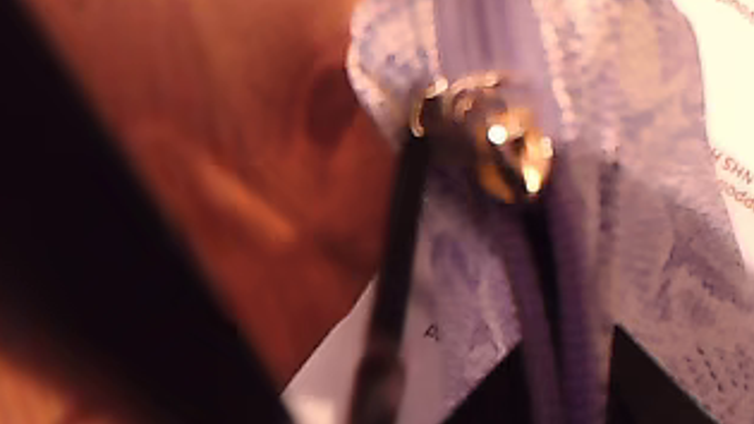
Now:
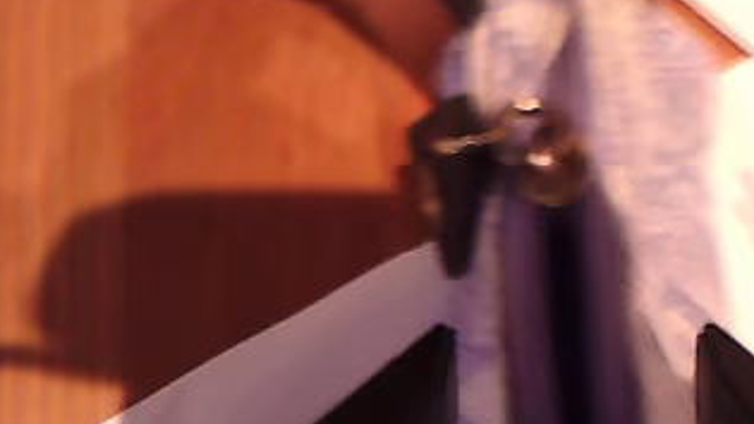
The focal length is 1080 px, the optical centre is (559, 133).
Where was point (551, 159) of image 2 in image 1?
moved
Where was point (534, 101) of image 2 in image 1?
moved
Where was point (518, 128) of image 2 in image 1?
moved
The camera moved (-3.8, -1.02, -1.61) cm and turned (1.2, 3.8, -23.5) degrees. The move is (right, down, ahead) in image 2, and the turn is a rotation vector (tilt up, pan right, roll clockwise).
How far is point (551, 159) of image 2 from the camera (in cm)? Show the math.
In image 1: it moved, so can't triangulate
Depth by eye ≈ 12.2 cm
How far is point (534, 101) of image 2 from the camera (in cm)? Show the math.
In image 1: it moved, so can't triangulate
Depth by eye ≈ 12.8 cm
